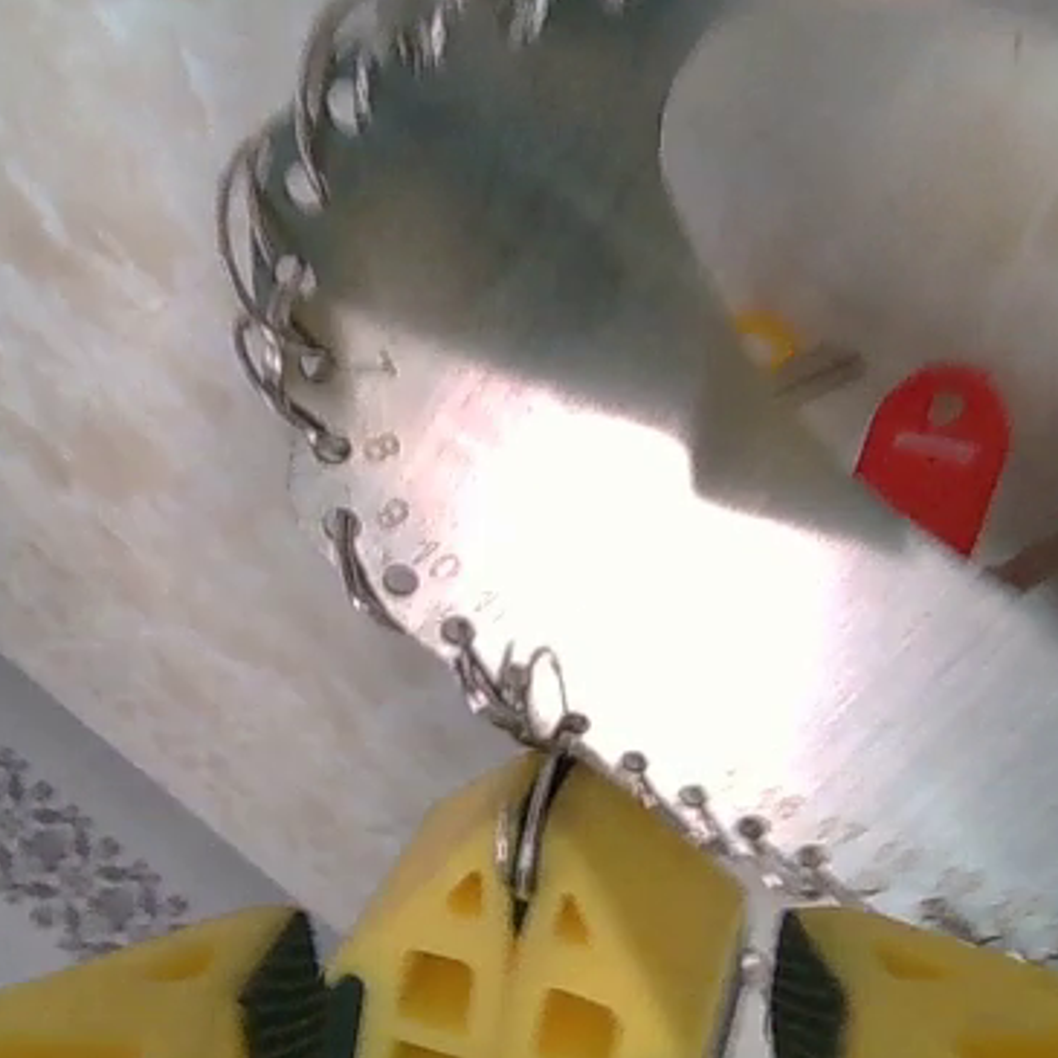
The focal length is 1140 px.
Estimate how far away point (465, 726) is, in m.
0.371
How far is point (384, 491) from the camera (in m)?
0.133
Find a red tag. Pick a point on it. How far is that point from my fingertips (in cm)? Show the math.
Where the fingertips would meet: at (547, 961), depth ≈ 9.3 cm
Red tag: at (934, 447), depth ≈ 17.0 cm
Forward = object depth - fingertip depth = 17.0 - 9.3 = 7.7 cm
Right of the fingertips ≈ 5.8 cm
Down from the fingertips ≈ -4.8 cm
Straight-line distance = √(forward² + right² + down²) = √(7.7² + 5.8² + (-4.8)²) = 10.8 cm
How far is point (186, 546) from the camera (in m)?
0.407
